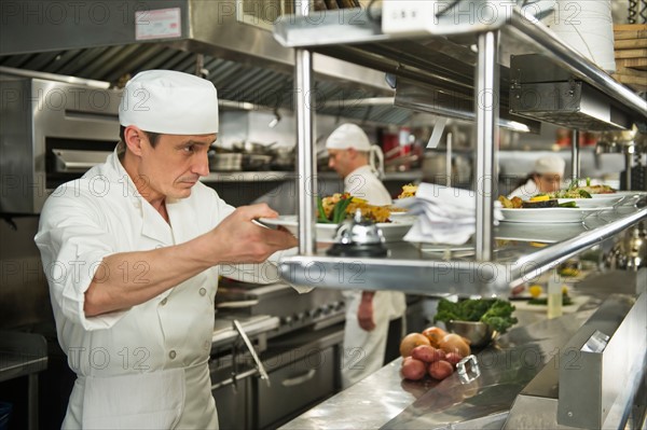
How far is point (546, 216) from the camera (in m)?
1.672
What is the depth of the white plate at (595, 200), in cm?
207.8
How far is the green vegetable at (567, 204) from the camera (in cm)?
184.8
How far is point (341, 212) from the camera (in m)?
1.516
